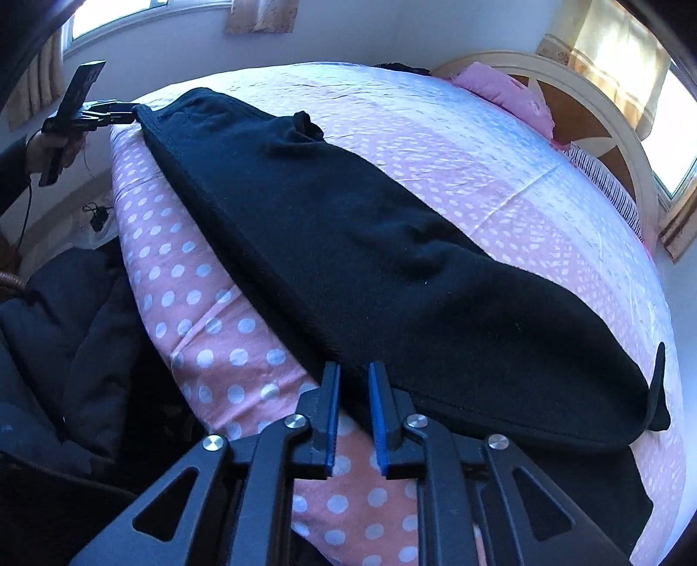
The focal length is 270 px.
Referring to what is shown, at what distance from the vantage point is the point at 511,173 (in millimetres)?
382

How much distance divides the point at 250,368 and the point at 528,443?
0.540 feet

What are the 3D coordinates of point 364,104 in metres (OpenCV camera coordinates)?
(0.024, -0.347, 0.392)

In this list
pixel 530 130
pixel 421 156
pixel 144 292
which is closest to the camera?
pixel 144 292

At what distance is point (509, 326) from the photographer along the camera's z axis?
14.5cm

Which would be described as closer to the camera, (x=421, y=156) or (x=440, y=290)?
(x=440, y=290)

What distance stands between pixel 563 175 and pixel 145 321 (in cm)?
101.6

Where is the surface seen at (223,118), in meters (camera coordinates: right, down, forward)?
(-0.145, -0.203, 0.230)

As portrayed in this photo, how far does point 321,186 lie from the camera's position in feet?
0.598

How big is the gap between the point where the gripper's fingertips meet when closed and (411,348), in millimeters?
31

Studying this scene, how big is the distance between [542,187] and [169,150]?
2.023 feet

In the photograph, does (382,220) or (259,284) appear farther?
(382,220)

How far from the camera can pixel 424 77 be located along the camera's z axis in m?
0.914

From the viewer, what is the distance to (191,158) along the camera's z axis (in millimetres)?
186

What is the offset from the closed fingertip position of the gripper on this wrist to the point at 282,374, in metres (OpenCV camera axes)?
(-0.036, 0.003, 0.002)

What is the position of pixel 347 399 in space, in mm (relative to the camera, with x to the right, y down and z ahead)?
(-2, 49, 122)

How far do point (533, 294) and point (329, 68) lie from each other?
828mm

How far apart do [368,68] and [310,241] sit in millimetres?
972

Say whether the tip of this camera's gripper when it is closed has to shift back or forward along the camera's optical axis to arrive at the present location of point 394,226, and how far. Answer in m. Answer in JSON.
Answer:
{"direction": "forward", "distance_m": 0.038}

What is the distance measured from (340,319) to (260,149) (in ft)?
0.552

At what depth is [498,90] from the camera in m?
0.946

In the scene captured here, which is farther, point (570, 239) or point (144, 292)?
point (570, 239)

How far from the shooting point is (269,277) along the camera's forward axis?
0.448 feet

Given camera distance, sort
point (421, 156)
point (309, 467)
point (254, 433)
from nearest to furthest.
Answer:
point (309, 467) < point (254, 433) < point (421, 156)

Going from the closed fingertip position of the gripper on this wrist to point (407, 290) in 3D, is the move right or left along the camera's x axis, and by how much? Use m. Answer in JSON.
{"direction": "right", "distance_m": 0.030}

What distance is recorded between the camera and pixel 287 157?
0.195 m

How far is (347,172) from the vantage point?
0.196 metres
